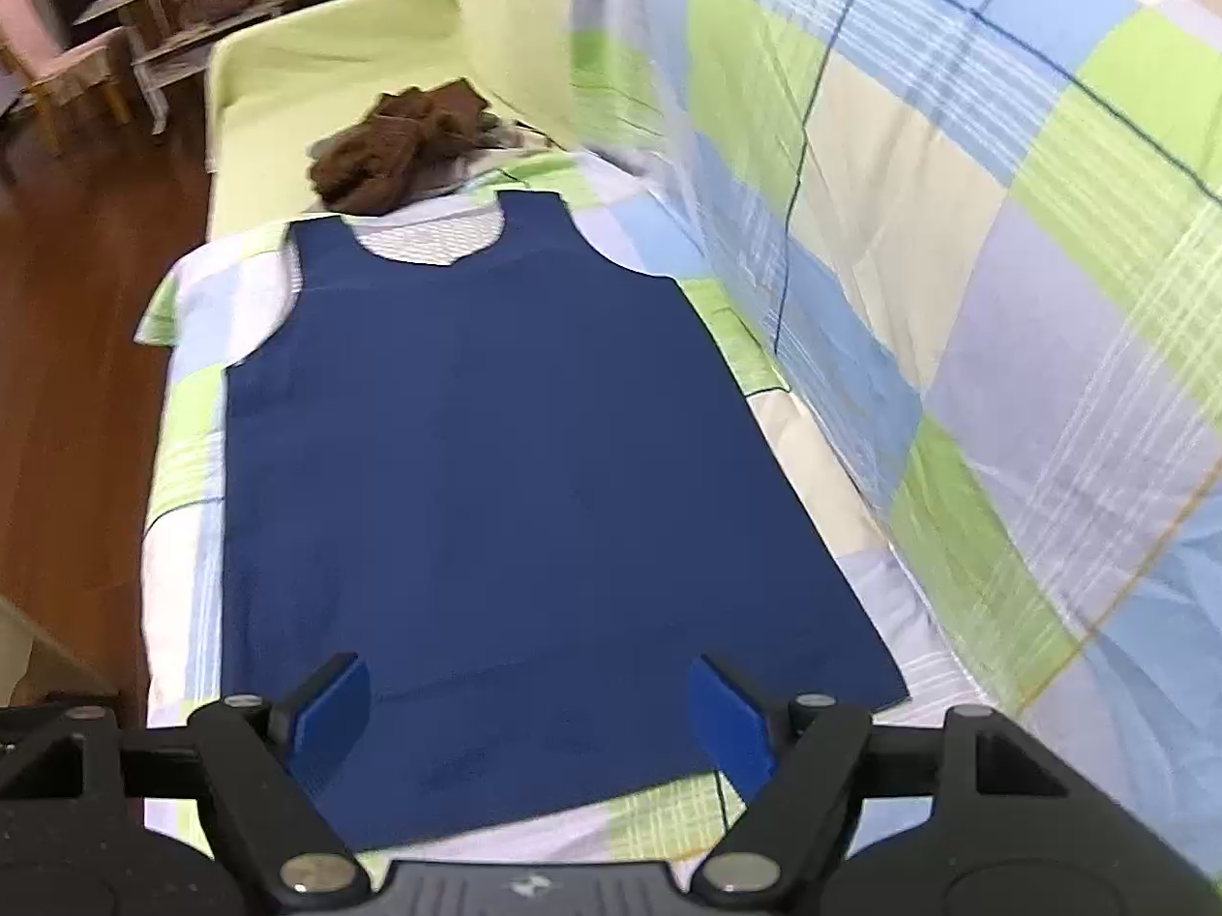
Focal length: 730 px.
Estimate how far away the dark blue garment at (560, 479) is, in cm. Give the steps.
Actual size ≈ 43.1 cm
Endpoints: (223, 573), (757, 426)
Size in the image = √((757 - 223)² + (573 - 426)²) = 554 px
Distance = focal length · actual size / size in the image = 730 · 43.1 / 554 = 56.8 cm
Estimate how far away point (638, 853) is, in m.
0.392
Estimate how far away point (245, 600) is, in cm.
49.4
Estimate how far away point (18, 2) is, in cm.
191.9
